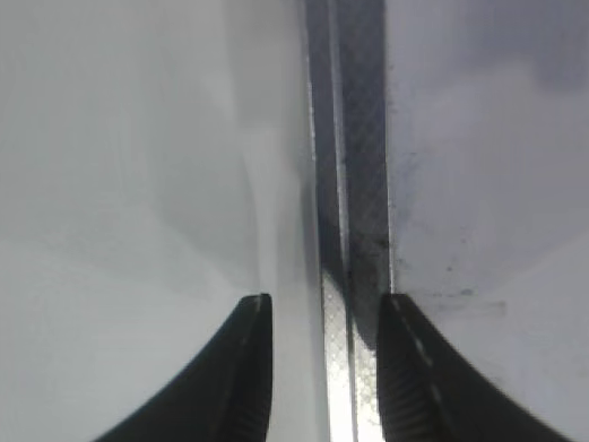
Ranking the spot at [475, 380] and the spot at [196, 35] by depth, the farther comes out as the spot at [196, 35].
Seen from the camera, the spot at [267, 304] lies at a depth of 11.2 cm.
By my estimate, the spot at [114, 237] is 13.3 cm from the camera.
